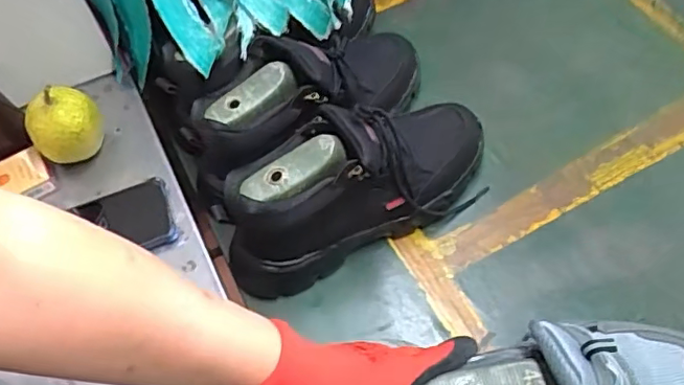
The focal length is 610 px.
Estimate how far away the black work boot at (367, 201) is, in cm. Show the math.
Opposite edges: (229, 247), (480, 121)
True size ≈ 28.6 cm
Size in pixels = √((480 − 229)² + (247 − 121)²) = 281 px
Depth = focal length × true size / size in pixels = 610 × 28.6 / 281 = 62.1 cm
